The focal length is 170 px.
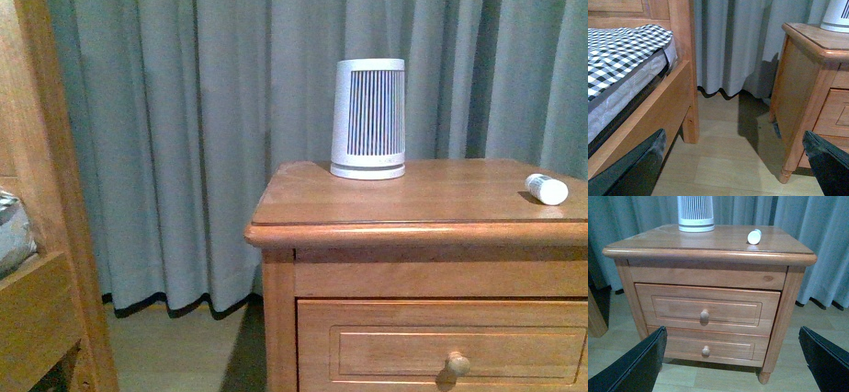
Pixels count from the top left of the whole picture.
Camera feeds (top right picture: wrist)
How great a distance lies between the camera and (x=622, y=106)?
0.284 meters

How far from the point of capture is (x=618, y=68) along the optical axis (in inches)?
11.08

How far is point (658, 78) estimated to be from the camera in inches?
16.32

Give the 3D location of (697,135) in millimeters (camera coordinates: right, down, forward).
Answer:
(-93, 162, 748)

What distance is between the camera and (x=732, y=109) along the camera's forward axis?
1.022m

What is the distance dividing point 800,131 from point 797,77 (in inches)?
6.32

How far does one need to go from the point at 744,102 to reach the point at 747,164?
478mm

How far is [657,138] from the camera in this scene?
0.292ft

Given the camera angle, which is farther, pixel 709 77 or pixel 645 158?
pixel 709 77

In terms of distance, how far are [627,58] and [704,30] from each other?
0.639 m

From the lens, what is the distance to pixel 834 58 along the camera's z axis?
1.176 feet

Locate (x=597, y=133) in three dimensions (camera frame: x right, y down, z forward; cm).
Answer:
(-17.1, 5.1, 23.8)

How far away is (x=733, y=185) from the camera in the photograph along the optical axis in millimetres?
599

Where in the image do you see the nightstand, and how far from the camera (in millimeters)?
(804, 76), 464 millimeters

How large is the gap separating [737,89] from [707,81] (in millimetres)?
190

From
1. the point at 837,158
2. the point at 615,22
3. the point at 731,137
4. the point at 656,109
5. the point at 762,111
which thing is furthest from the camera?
the point at 762,111

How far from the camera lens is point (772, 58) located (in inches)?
35.49

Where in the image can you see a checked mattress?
(616, 50)

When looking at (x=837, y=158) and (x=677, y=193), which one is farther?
(x=677, y=193)
